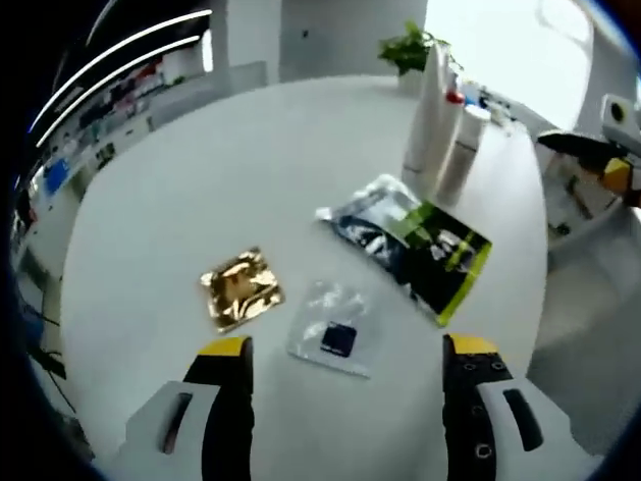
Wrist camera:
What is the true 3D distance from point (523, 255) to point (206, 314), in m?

0.349

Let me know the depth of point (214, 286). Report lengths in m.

0.174

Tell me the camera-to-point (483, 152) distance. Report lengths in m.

0.365

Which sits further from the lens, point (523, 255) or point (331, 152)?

point (331, 152)

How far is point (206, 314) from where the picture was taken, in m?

0.157

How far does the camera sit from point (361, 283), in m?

0.172

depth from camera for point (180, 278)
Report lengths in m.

0.179

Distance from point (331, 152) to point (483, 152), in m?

0.365

